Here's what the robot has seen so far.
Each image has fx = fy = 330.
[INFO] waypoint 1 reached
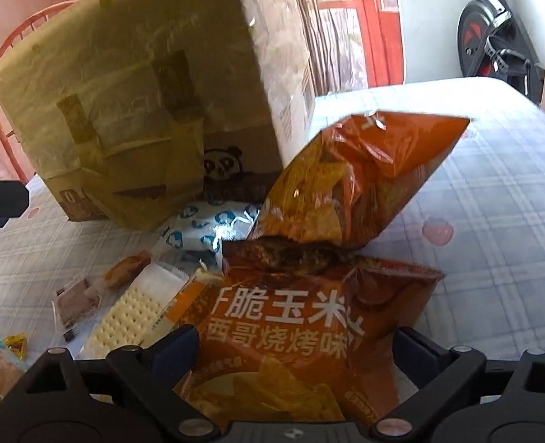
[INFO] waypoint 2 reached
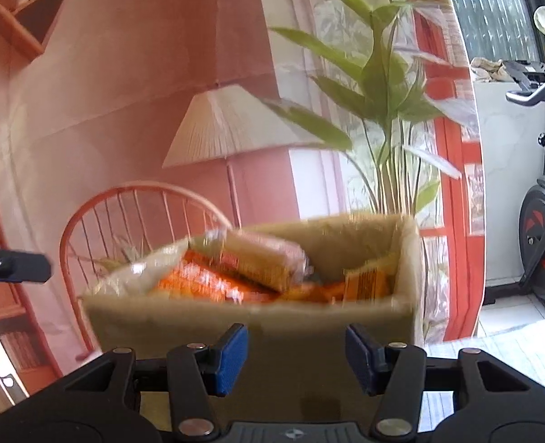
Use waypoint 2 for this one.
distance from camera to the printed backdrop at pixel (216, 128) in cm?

56.7cm

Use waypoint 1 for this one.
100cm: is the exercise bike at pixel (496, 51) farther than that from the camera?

no

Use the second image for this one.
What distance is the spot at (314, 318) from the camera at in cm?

18.4cm

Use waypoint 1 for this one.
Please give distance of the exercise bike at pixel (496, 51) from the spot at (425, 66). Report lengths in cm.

85.3cm

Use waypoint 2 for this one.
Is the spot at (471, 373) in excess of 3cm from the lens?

yes

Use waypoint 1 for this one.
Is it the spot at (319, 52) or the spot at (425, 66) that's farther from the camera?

the spot at (425, 66)

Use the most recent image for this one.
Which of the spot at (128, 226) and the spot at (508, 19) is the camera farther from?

the spot at (508, 19)

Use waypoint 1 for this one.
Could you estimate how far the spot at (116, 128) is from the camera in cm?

25.8cm

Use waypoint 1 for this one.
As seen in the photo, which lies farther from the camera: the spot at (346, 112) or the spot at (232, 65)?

the spot at (346, 112)

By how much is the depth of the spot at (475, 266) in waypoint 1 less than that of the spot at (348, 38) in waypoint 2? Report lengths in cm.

34.1cm

